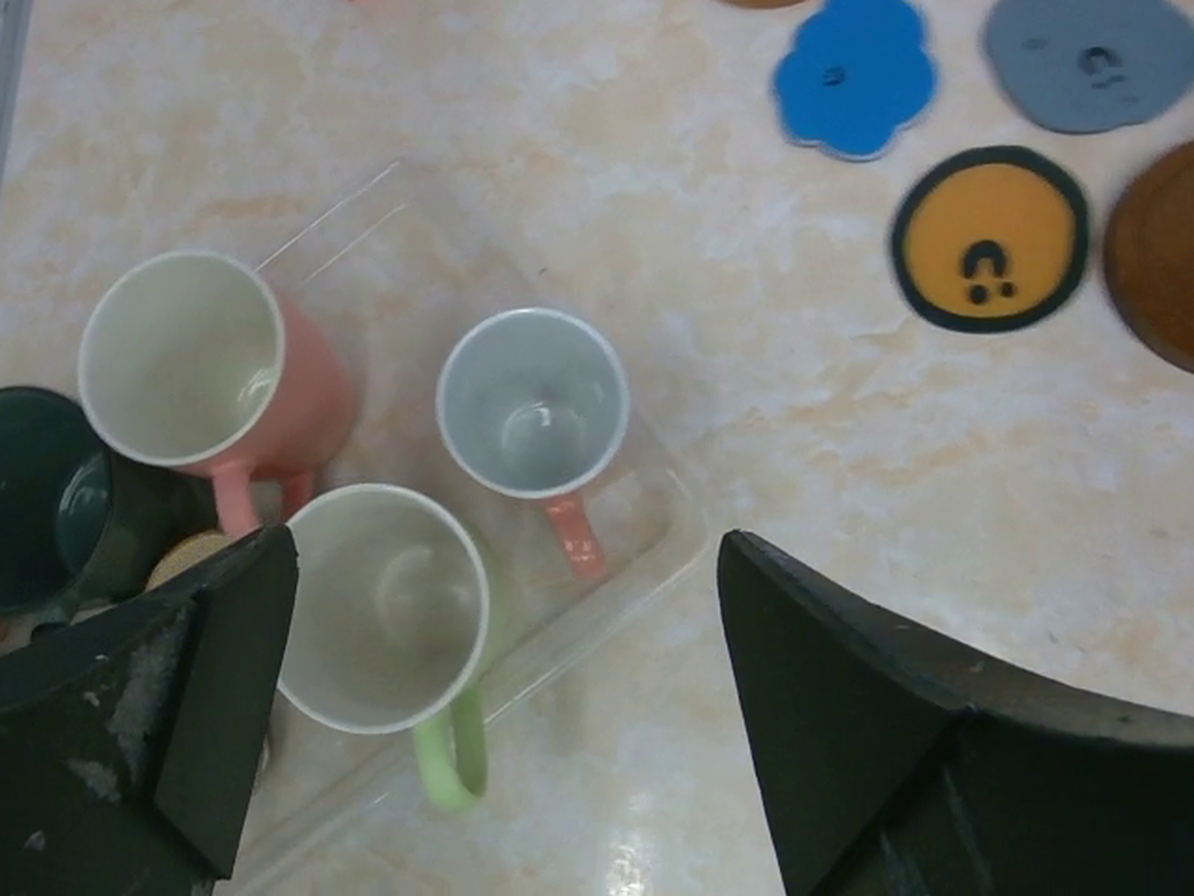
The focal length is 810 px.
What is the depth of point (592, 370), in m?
0.308
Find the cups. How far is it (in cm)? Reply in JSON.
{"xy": [191, 366], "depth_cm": 35.5}
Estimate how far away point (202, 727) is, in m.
0.103
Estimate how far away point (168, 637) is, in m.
0.094
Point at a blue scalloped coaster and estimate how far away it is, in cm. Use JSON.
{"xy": [853, 71], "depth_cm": 37.8}
